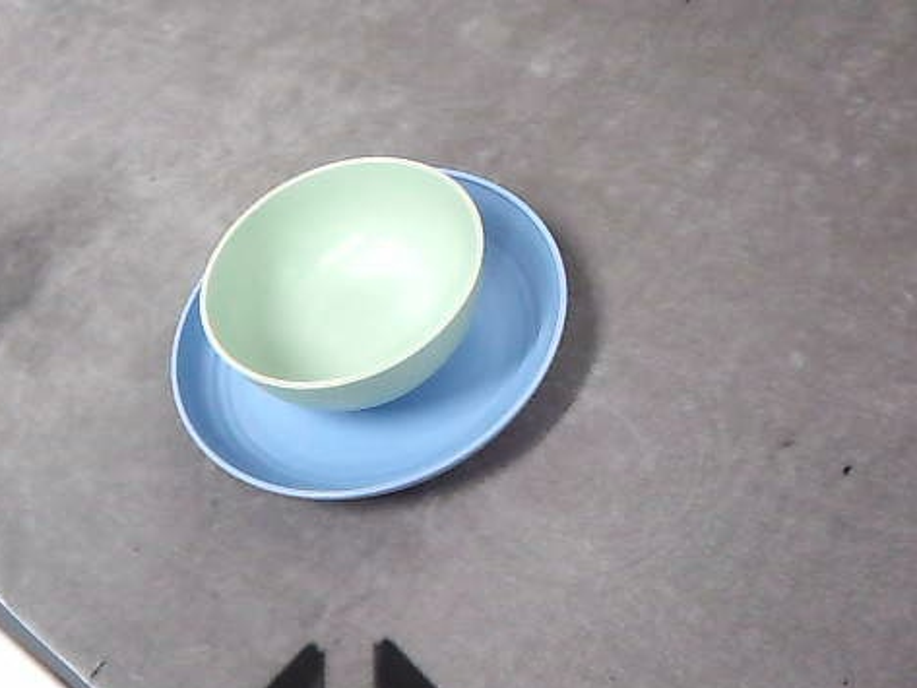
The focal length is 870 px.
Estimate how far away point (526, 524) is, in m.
0.371
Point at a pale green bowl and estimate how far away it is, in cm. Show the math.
Pixel: (336, 295)
Endpoints: (204, 282), (475, 282)
Size in the image = 475 - 204 = 271 px
True size ≈ 12.9 cm
Depth = focal length × true size / size in the image = 870 × 12.9 / 271 = 41.4 cm
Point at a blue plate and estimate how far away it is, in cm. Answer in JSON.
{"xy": [293, 450], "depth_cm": 41.8}
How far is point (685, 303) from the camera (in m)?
0.403
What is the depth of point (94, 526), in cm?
43.7
